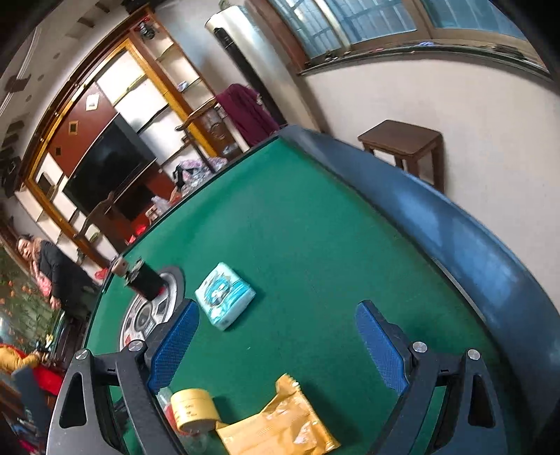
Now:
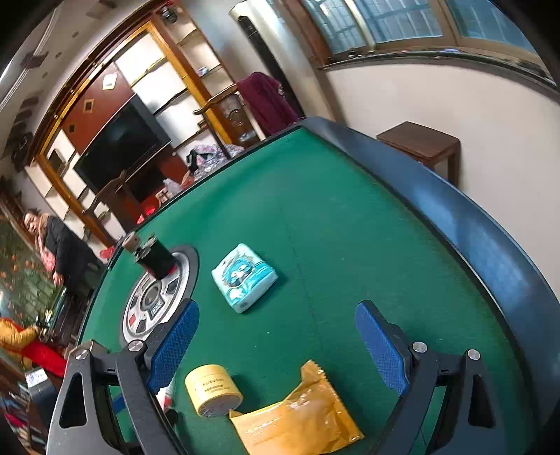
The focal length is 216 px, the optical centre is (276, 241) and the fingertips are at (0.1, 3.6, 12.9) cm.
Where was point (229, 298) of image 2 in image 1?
[211, 318]
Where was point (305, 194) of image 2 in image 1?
[281, 208]
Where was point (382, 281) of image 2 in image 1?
[354, 291]
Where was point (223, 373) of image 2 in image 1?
[203, 397]
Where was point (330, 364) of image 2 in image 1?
[304, 377]
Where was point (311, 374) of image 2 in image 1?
[286, 387]
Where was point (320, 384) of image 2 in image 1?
[295, 396]
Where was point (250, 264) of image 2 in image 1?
[228, 284]
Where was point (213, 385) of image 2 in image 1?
[193, 409]
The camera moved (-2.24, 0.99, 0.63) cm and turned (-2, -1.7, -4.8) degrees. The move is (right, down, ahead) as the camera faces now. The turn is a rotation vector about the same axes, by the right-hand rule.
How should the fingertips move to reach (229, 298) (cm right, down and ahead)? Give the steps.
In image 1: (211, 318)
Lens distortion: too large to triangulate
Estimated depth ≈ 21.6 cm
Right of the camera ≈ -4.9 cm
Down from the camera ≈ 6.0 cm
Offset = (right, down, depth) − fingertips = (-4.9, 6.0, 21.6) − (0.1, 3.6, 12.9) = (-5.0, 2.4, 8.7) cm
Between the fingers? no
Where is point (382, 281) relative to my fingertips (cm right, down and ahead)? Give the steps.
In image 1: (354, 291)
Lens distortion: too large to triangulate
Estimated depth ≈ 16.9 cm
Right of the camera ≈ 9.2 cm
Down from the camera ≈ 3.5 cm
Offset = (right, down, depth) − fingertips = (9.2, 3.5, 16.9) − (0.1, 3.6, 12.9) = (9.1, -0.1, 4.0) cm
Between the fingers? no
